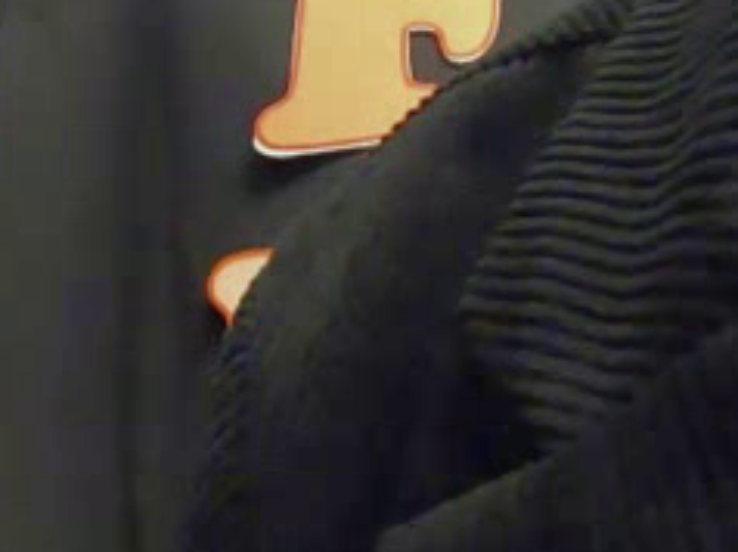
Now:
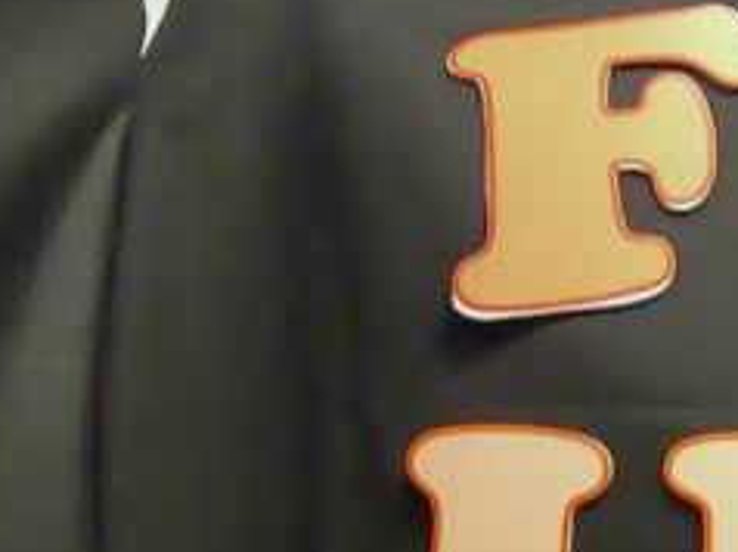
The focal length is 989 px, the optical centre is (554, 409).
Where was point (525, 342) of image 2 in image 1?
[315, 176]
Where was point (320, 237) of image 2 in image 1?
[148, 100]
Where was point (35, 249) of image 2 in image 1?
out of view
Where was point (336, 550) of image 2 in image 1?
[151, 373]
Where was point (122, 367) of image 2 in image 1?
out of view
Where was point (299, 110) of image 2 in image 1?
out of view
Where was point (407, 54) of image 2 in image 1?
out of view
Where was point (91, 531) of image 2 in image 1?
out of view
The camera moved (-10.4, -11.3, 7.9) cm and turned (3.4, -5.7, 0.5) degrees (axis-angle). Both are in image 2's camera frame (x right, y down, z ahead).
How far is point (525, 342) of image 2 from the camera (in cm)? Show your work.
Match in image 1: (315, 176)
Lens distortion: too large to triangulate
Estimated depth ≈ 74.8 cm
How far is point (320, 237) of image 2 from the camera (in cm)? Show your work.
Match in image 1: (148, 100)
Lens distortion: too large to triangulate
Estimated depth ≈ 84.3 cm
